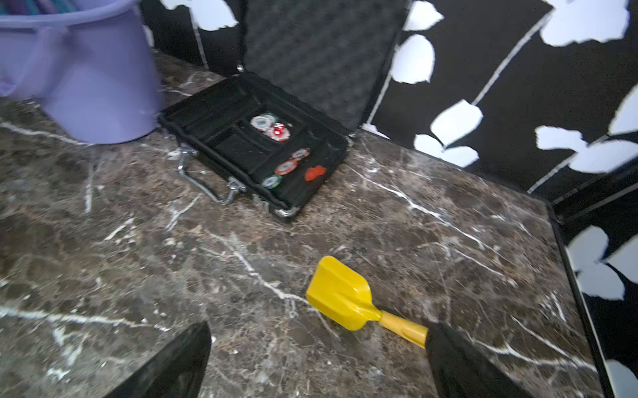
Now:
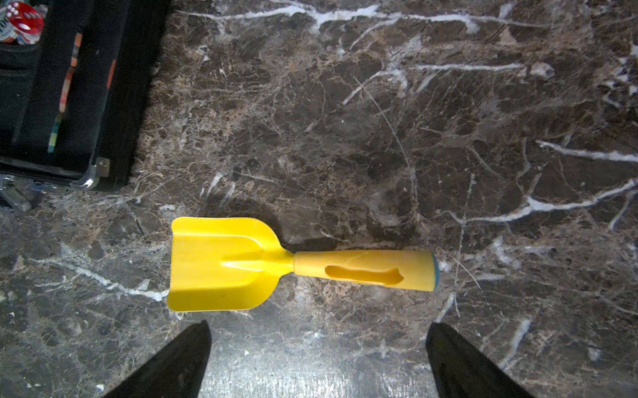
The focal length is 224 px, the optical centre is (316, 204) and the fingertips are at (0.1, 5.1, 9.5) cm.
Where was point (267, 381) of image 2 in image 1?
[337, 391]
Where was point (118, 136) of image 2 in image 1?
[305, 200]
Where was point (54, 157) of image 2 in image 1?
[270, 191]
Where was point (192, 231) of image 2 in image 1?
[331, 268]
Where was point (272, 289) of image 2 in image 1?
[361, 326]
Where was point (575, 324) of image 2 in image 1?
out of view
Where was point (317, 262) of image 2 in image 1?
[397, 320]
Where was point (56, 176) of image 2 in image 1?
[270, 201]
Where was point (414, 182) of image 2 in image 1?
[449, 305]
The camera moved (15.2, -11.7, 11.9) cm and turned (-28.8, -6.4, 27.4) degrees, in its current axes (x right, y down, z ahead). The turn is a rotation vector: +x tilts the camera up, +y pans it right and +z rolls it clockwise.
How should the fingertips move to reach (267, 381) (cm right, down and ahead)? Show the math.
Match in image 1: (337, 391)
Lens distortion: small
With the camera's turn undone = (337, 391) rotated by (28.8, 6.4, -27.4) degrees = (401, 225)
Shift in y = 225 - 381 = -156 px
Pixels from centre = 225 - 204 = 21 px
Depth = (focal length * move down - pixels from centre * move ahead) / shift = (224 * (-11.7) - 21 * 11.9) / (-156) = (-2620.8 - 249.9) / (-156) = -2870.7 / (-156) = 18.4 cm
Right of the camera: about -4.0 cm
Down from the camera: about 13.6 cm
From the fingertips = (right, down, depth) - fingertips = (-4.0, 13.6, 18.4) - (0.1, 5.1, 9.5) = (-4.1, 8.5, 8.9) cm
Would closing now pinch that exact spot? no
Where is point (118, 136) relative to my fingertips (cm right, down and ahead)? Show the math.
Match in image 1: (305, 200)
Lens distortion: small
With the camera's turn undone = (305, 200) rotated by (28.8, 6.4, -27.4) degrees = (300, 81)
Shift in x = 300 - 118 = 182 px
Pixels from centre = 300 - 316 = -16 px
Depth = (focal length * move right - pixels from centre * move ahead) / shift = (224 * 15.2 - (-16) * 11.9) / 182 = (3404.8 - (-190.4)) / 182 = 3595.2 / 182 = 19.8 cm
Right of the camera: about -17.6 cm
Down from the camera: about -5.7 cm
From the fingertips = (right, down, depth) - fingertips = (-17.6, -5.7, 19.8) - (0.1, 5.1, 9.5) = (-17.7, -10.8, 10.3) cm
Would closing now pinch that exact spot? no
